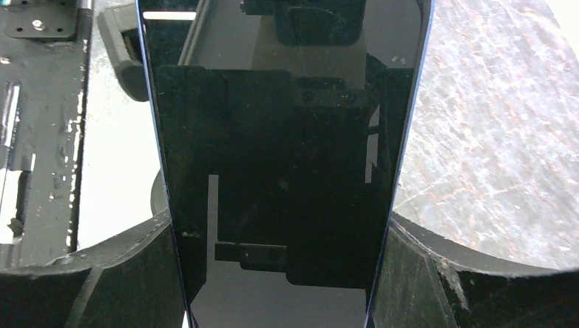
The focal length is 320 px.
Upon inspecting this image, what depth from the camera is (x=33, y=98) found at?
33.0 cm

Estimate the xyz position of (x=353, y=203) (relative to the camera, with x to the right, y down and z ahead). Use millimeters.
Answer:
(19, 12, 97)

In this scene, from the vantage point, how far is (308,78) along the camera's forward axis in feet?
0.271

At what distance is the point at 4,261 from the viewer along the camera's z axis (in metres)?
0.273

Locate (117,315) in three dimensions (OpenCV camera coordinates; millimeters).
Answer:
(-40, 35, 73)

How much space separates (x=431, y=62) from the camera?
0.449m

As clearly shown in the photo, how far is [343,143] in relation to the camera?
90 mm

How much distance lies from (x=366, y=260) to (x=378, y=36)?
0.068 m

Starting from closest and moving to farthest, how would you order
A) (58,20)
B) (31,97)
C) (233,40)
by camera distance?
(233,40), (31,97), (58,20)

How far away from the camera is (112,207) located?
0.307 meters

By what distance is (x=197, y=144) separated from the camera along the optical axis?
90mm

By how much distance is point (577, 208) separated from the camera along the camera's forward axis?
40.2cm

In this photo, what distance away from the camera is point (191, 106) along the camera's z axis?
86 millimetres

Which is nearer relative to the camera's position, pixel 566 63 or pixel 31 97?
pixel 31 97

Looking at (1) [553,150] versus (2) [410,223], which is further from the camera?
(1) [553,150]

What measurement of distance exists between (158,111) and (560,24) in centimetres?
68.4

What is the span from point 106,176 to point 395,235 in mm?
308

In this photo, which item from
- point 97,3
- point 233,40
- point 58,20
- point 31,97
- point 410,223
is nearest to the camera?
point 233,40

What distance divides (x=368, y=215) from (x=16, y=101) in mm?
391

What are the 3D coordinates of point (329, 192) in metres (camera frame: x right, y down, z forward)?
(0.012, 0.009, 0.096)
